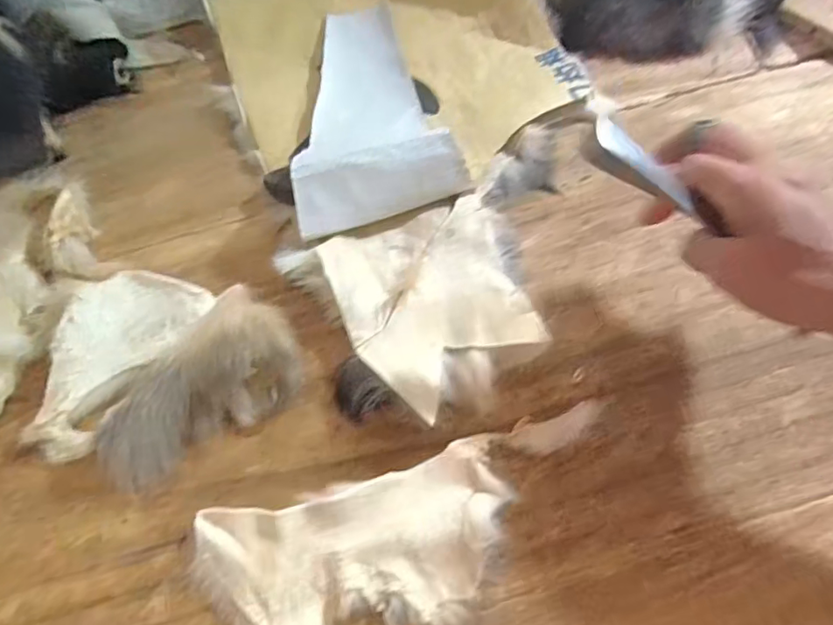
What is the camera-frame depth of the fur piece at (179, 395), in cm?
33.1
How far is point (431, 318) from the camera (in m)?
0.335
